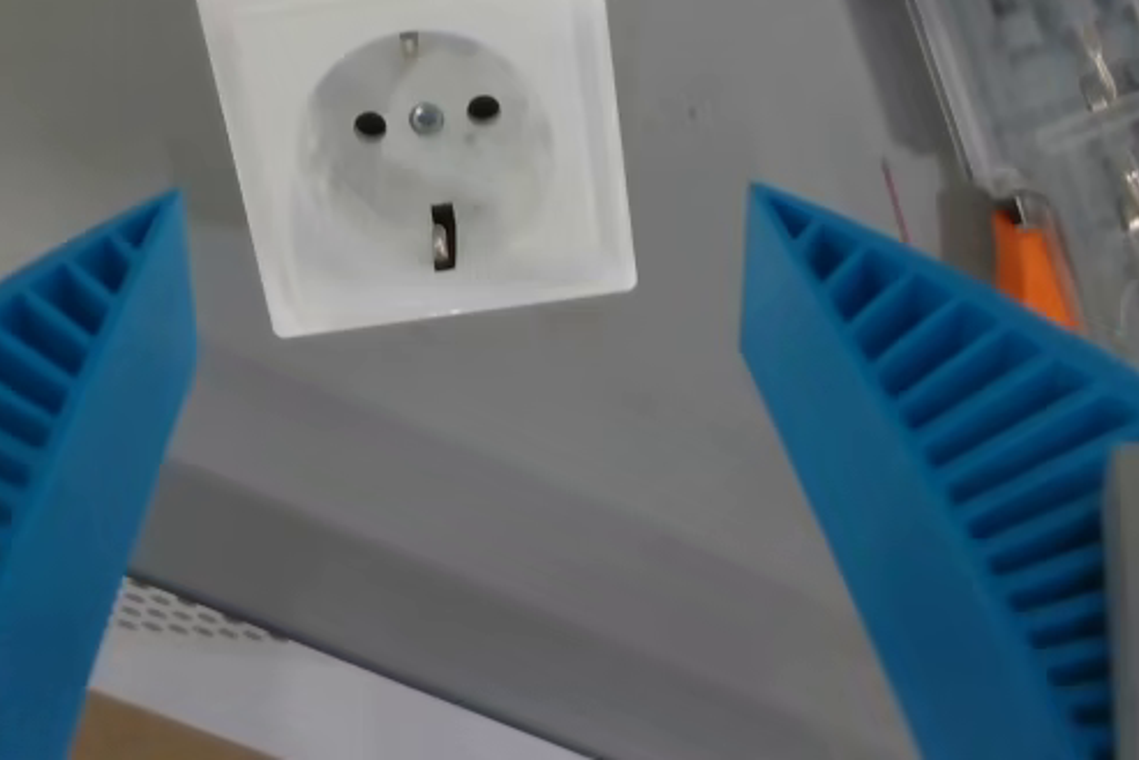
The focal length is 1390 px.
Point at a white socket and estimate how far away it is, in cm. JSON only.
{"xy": [412, 42], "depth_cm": 22.2}
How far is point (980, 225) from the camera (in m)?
0.274
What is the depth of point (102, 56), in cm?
26.2
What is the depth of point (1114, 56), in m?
0.244
